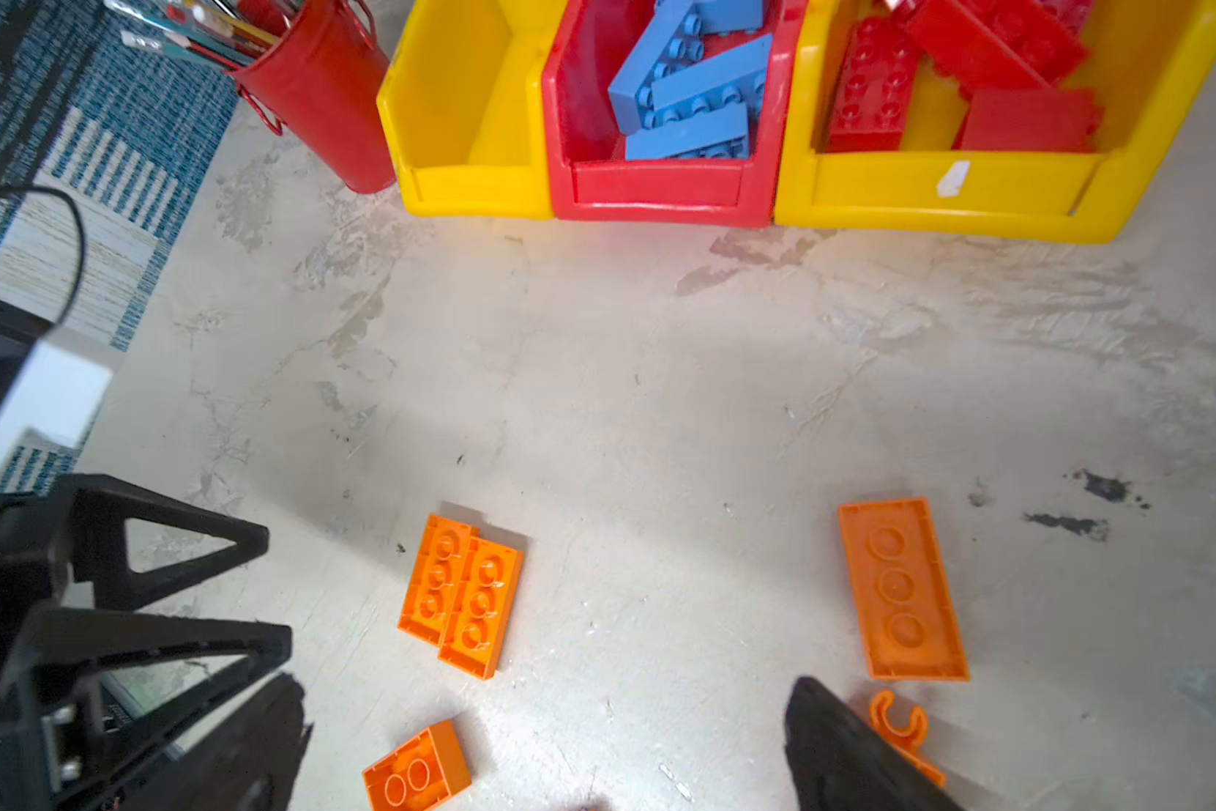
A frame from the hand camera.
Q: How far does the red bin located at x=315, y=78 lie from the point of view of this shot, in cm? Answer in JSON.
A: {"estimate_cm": 33}
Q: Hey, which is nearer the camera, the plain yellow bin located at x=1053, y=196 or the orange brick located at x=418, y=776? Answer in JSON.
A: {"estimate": "plain yellow bin"}
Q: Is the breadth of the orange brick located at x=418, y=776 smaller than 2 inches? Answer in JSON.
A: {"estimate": true}
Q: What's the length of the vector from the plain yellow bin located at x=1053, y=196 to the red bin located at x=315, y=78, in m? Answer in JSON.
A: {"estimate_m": 0.40}
